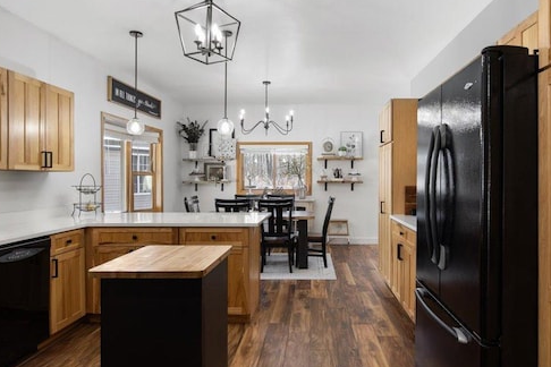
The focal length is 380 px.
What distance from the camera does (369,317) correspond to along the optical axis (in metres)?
3.43

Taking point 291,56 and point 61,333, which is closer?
point 61,333

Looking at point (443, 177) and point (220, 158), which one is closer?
point (443, 177)

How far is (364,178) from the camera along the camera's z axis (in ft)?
24.3

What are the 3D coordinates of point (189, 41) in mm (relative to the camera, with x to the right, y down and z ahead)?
(-917, -1547, 4219)

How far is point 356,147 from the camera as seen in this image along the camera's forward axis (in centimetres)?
741

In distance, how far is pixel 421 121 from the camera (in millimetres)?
2178

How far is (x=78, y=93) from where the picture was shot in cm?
447

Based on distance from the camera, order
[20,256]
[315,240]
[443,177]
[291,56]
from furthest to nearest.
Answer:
[315,240], [291,56], [20,256], [443,177]

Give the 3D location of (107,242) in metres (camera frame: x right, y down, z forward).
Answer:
(-1.50, 0.54, 3.53)

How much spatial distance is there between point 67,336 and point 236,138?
4.98 meters

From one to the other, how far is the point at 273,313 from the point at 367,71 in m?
3.45

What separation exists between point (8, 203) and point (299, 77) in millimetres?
3814

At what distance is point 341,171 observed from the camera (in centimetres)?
747

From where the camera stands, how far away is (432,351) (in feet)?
6.25

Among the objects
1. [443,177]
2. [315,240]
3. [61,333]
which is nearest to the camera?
[443,177]

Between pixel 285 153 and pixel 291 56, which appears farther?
pixel 285 153

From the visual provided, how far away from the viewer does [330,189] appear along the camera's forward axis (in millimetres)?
7463

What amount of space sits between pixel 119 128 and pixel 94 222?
7.47 ft

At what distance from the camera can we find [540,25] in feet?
4.48

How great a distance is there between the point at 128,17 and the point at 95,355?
2894 millimetres

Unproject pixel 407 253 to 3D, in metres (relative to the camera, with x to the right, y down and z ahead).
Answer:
(1.13, 0.59, 3.10)

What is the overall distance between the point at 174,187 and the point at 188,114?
1.52 m
